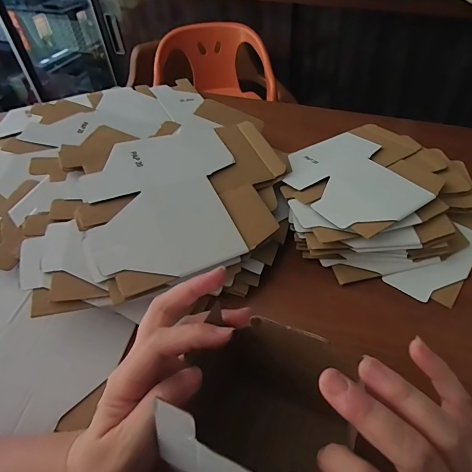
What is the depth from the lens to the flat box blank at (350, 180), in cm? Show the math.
Edges: (283, 179), (434, 197)
Physical size parallel to the image plane ≈ 21.0 cm
Size in the image = √((434 − 283)² + (197 − 179)²) = 152 px
Focal length ≈ 350 px
Depth = focal length × physical size / size in the image = 350 × 21.0 / 152 = 48.4 cm
